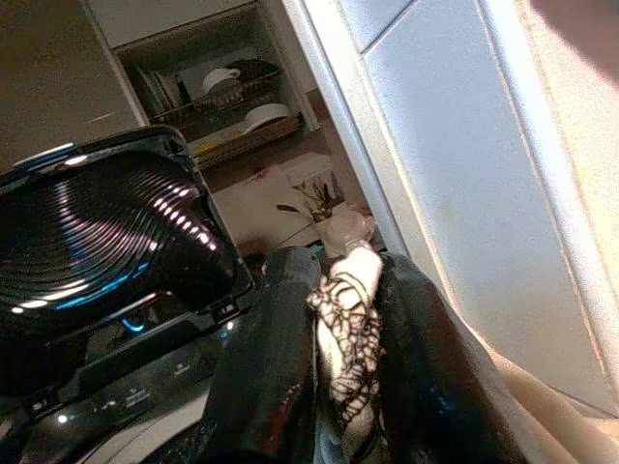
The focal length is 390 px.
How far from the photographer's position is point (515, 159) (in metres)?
0.192

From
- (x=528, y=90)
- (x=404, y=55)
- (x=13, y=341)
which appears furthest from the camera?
(x=13, y=341)

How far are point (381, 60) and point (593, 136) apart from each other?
0.489 feet

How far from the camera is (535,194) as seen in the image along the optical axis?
0.190m

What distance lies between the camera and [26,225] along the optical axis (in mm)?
659

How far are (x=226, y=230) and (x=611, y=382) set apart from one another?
0.606 m

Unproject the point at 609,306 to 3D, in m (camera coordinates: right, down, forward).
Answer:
(0.147, 0.038, 0.187)

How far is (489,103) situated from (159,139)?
677 millimetres

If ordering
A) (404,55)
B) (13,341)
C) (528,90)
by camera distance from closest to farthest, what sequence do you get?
(528,90), (404,55), (13,341)

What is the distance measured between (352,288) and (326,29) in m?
0.290

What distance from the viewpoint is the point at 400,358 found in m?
0.061

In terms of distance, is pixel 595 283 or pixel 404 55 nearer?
pixel 595 283

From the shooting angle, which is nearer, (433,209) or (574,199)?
(574,199)

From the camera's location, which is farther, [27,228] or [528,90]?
[27,228]

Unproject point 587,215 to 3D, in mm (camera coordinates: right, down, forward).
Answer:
(130, -7, 179)

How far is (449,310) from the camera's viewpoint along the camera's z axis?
0.223 ft

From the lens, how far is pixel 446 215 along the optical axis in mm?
271

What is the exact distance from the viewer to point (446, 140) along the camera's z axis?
0.240 metres

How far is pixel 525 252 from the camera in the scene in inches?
8.38

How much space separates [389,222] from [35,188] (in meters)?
0.667

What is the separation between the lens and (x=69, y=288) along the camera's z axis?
0.630 m

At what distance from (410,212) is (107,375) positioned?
2.007 feet

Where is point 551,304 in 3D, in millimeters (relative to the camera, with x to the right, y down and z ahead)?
(133, 41, 211)
